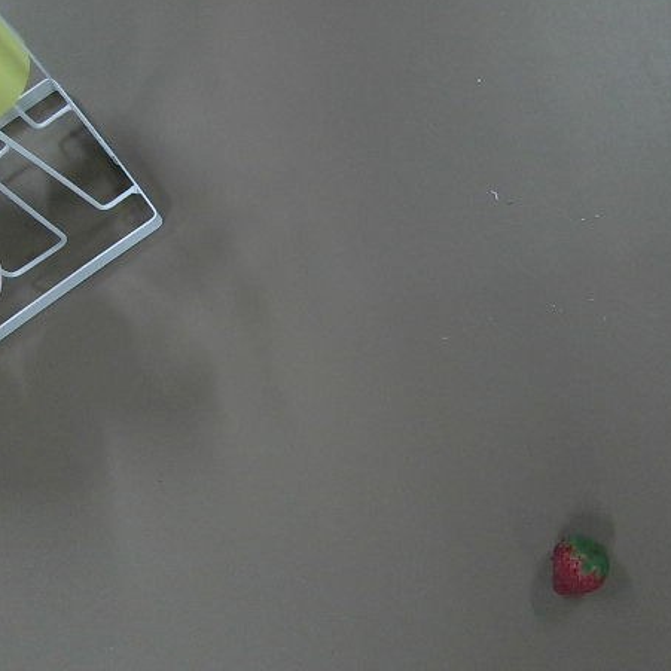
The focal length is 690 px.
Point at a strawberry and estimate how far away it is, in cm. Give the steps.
Location: (579, 560)
Opposite edges: (578, 535), (582, 593)
Size in the image = sqrt((582 - 578)^2 + (593 - 535)^2) = 58 px
Physical size ≈ 3.1 cm
Distance from the camera = focal length * physical size / size in the image = 690 * 3.1 / 58 = 36.9 cm
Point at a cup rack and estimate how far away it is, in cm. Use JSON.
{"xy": [20, 179], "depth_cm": 47.2}
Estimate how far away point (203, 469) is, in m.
0.428
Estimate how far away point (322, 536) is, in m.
0.419
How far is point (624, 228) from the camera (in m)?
0.463
